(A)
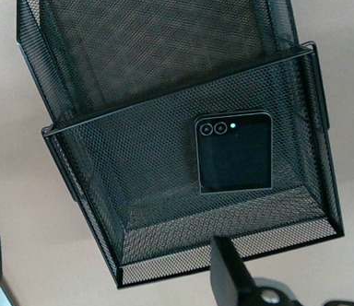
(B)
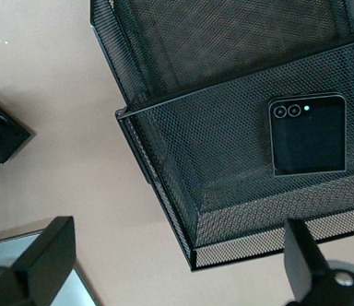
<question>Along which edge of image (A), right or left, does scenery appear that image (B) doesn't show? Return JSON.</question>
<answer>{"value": "right"}</answer>
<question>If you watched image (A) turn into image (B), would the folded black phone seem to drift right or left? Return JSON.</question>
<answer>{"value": "right"}</answer>
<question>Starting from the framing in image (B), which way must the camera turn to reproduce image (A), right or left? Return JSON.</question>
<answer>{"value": "right"}</answer>
